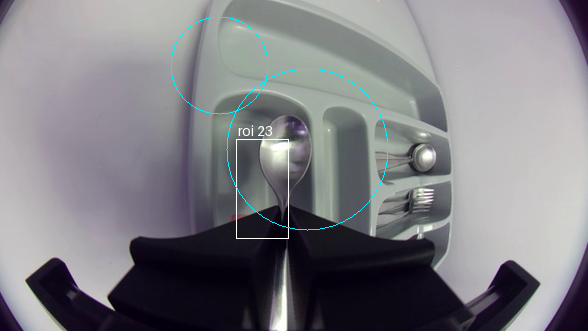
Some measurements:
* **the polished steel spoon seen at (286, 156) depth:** 4.2 inches
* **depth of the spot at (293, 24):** 6.0 inches
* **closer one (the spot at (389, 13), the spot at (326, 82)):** the spot at (326, 82)
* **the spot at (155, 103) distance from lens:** 4.4 inches
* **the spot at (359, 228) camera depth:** 5.8 inches
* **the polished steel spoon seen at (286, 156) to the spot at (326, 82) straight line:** 4.7 inches
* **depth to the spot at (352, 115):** 5.8 inches
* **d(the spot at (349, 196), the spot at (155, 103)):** 6.1 inches
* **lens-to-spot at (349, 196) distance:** 6.1 inches
